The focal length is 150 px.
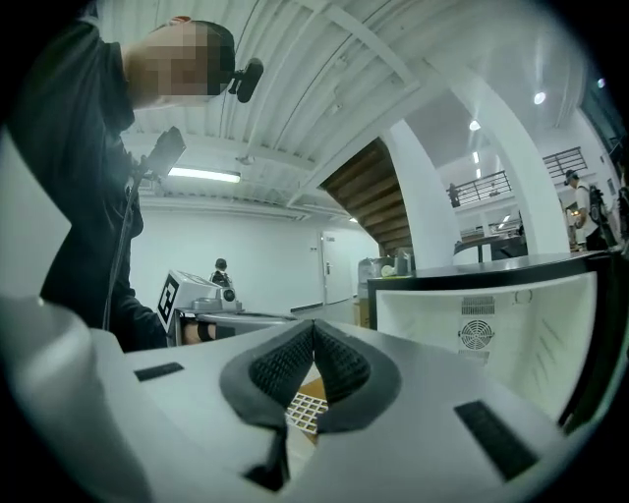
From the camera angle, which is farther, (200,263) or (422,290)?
(200,263)

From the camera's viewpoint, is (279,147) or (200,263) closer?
(279,147)

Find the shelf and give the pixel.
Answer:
[309, 410]

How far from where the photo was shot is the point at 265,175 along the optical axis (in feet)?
7.67

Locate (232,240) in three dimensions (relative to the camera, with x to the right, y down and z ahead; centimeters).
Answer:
(-166.2, -19.1, 283.2)

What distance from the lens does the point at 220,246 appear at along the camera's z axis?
8.830 feet

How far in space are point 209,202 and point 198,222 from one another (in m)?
0.52

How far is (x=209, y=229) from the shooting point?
2.62m

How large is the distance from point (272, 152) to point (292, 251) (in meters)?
2.19

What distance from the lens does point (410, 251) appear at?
1185 mm

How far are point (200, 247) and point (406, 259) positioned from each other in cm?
327.3

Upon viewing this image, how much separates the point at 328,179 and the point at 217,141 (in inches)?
69.16

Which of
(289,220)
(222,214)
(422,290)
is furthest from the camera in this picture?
(289,220)

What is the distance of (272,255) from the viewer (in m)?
3.22

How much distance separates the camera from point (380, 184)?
2.10 m

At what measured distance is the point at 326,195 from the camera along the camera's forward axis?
2.75 m

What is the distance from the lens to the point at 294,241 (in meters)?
3.56

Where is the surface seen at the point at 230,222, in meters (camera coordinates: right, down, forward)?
(-1.740, -0.567, 2.863)
